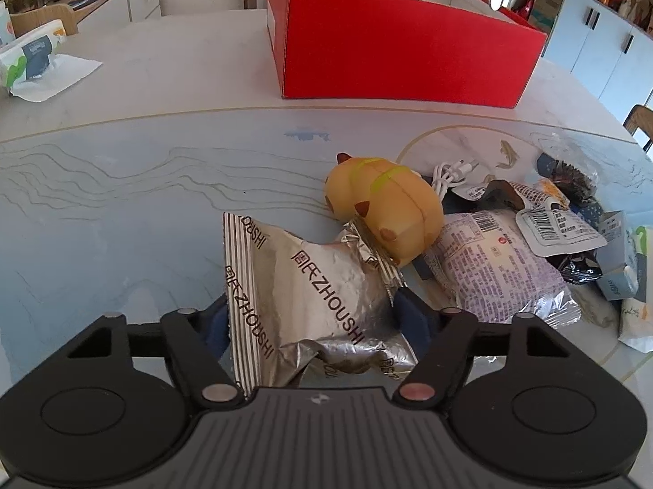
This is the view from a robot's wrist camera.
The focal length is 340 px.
The yellow plush toy remains still. In the picture, must the crinkled silver-foil snack packet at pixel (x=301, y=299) travel down or up to get to it?
up
Suppose the box at pixel (x=356, y=28) doesn't move. Would the yellow plush toy have to travel farther from the camera or closer to the camera to reach it?
farther
If the box at pixel (x=356, y=28) is the reference, is the crinkled silver-foil snack packet closer to the camera or farther away?
closer
